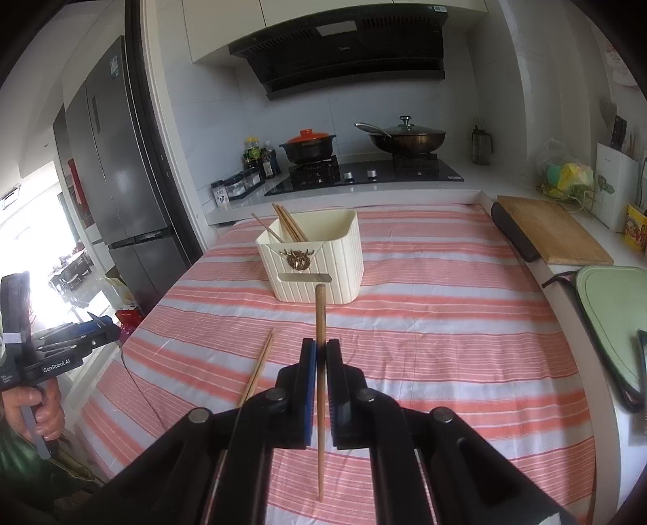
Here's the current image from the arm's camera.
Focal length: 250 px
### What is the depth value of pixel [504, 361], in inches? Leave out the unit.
10

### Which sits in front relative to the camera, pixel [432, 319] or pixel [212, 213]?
pixel [432, 319]

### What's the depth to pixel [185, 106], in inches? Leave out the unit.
29

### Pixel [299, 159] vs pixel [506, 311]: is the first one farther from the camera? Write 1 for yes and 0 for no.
1

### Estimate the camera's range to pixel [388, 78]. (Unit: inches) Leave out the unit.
33

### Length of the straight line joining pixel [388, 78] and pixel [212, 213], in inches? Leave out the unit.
40

